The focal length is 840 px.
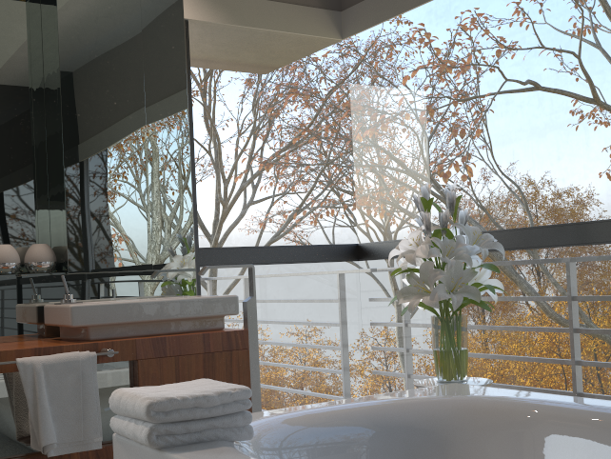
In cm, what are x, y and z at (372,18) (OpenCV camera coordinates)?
(34, -108, 436)

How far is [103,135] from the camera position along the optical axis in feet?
12.3

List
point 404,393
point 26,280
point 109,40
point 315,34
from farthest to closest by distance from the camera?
point 315,34 > point 109,40 > point 26,280 > point 404,393

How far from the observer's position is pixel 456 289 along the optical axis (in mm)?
3252

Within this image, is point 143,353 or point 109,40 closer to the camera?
point 143,353

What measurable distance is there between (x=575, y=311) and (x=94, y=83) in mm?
4777

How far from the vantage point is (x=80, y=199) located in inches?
145

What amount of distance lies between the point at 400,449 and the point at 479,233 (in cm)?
102

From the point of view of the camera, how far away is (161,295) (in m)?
3.88

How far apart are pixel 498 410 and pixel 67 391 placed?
1528mm

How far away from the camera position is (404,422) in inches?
106

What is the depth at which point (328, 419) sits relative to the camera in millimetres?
2593

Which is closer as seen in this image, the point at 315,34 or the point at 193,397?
the point at 193,397

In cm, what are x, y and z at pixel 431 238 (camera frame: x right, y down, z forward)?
(48, 4, 323)

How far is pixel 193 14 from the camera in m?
4.09

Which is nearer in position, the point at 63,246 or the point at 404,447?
the point at 404,447

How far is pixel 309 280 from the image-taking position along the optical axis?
23.1 feet

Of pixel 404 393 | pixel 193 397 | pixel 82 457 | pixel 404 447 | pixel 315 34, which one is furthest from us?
pixel 315 34

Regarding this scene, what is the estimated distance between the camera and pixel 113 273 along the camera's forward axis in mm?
3757

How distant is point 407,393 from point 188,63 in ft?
6.64

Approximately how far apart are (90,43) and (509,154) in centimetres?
311

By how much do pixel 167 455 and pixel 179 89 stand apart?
232cm

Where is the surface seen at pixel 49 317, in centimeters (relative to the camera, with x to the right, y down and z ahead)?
(-105, 36, 344)
